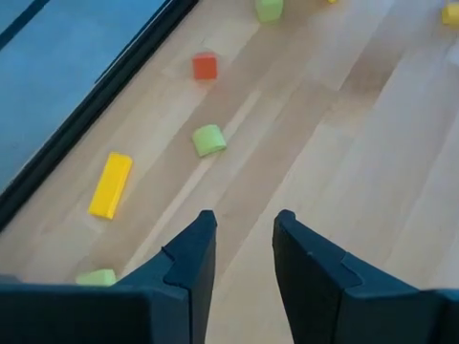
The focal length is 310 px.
If the photo were rotated 90 degrees clockwise, which would be further right: the red block located at 205,60 or the yellow block located at 111,185?
the red block
If your gaze crosses the photo side to side and lands on the light green block located at 273,15 later than the yellow block located at 111,185, which edge is it heading toward, right or left?
right
Suppose the yellow block located at 111,185 moved straight down the image without any sideways drift. Would it end up in the left half of the frame?
yes
If the picture loses rows of pixels from its top, does the yellow block located at 111,185 outlast the light green block located at 273,15?
yes
